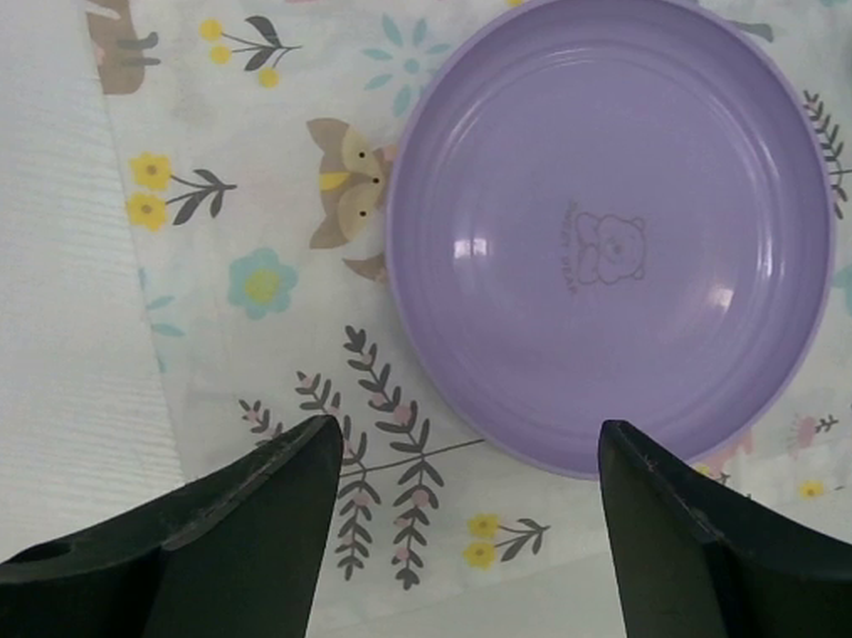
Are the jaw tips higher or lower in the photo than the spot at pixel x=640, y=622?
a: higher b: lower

a

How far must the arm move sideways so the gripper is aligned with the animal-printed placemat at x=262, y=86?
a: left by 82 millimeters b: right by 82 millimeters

a

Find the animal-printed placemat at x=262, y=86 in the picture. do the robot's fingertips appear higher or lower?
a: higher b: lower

b

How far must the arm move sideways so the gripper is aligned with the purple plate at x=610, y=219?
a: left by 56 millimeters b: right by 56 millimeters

b

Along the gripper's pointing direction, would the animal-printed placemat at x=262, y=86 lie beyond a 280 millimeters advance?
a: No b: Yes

a

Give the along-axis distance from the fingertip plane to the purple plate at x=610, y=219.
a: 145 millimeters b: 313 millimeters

a

